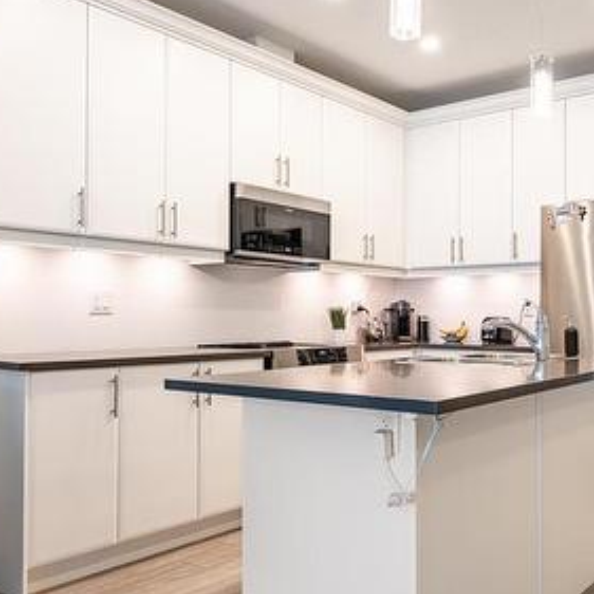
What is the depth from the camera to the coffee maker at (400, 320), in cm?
536.3
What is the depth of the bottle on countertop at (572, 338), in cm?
299.4
